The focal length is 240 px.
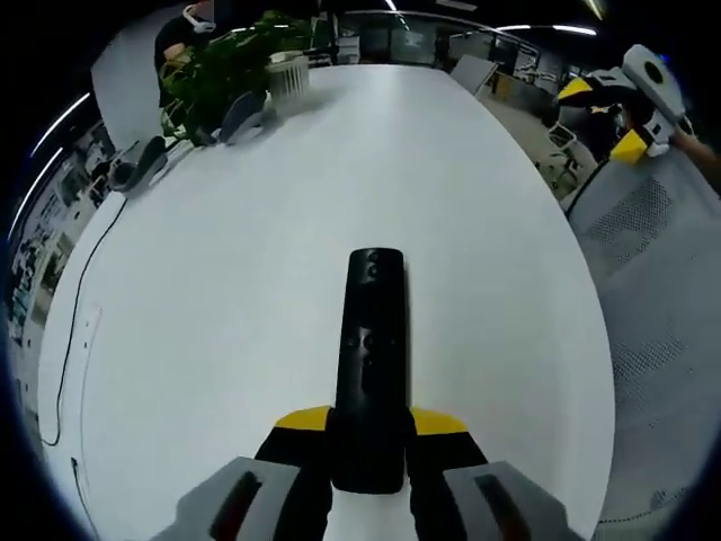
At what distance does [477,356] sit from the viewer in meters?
0.14

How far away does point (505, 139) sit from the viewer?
0.30 meters

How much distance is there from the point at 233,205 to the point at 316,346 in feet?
0.60

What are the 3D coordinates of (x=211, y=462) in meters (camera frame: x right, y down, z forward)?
(-0.108, 0.112, 0.098)

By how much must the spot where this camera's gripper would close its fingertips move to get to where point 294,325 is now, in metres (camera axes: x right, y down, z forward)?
(-0.050, -0.029, 0.024)

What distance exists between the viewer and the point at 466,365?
135 millimetres

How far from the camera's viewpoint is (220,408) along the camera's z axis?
118 millimetres

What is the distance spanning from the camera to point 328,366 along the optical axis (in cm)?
13.5

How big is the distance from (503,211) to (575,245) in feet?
0.31

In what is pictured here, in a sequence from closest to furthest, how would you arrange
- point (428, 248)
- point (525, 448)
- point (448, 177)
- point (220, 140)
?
1. point (525, 448)
2. point (428, 248)
3. point (448, 177)
4. point (220, 140)

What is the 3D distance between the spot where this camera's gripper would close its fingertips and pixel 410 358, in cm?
3.0

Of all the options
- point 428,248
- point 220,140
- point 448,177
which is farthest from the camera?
point 220,140

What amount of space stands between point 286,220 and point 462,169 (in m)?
0.20

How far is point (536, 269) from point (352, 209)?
0.560 ft

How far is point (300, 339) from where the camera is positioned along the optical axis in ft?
0.47

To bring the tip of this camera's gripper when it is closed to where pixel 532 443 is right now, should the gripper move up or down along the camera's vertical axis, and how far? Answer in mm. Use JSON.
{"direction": "down", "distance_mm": 47}

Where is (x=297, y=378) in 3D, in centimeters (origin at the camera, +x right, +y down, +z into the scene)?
(-4.6, 5.1, 13.2)

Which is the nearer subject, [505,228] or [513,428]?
[513,428]

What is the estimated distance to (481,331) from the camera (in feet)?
0.48

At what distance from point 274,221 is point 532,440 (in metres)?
0.27

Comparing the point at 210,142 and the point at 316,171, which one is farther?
the point at 210,142

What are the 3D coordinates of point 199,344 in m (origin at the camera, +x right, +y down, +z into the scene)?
(-0.130, 0.038, 0.139)

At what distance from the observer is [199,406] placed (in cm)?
11.7

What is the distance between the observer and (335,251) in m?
0.18

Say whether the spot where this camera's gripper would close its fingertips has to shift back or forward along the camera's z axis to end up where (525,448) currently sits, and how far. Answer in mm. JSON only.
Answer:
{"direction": "back", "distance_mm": 19}

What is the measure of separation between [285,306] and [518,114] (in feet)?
11.93

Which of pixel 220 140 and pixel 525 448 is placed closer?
pixel 525 448
